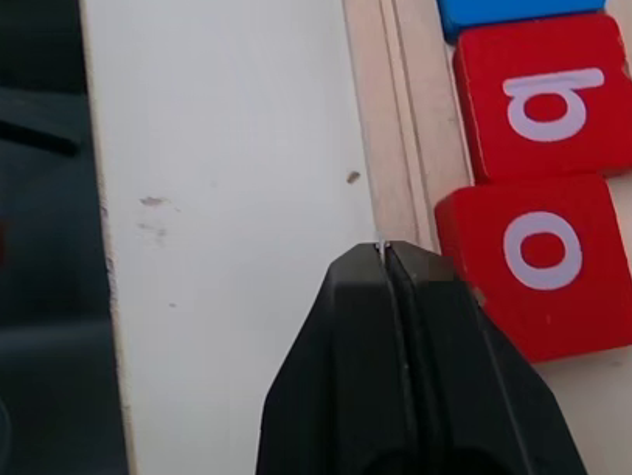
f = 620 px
I'm trying to tell which is farther from the camera, the spot at (533, 123) or the spot at (159, 134).

the spot at (159, 134)

Work out which of the spot at (443, 269) and the spot at (140, 328) is closer to the camera.

the spot at (443, 269)

Distance, the spot at (188, 280) to the spot at (514, 249)?

approximately 2.8 inches

From where the camera sits, does the spot at (514, 249) lie nearer than the spot at (149, 41)?

yes

Is the spot at (188, 280) nearer than 8 inches to the camera or not?

yes

How far is it from the spot at (149, 41) over to the spot at (159, 134)?

approximately 1.0 inches

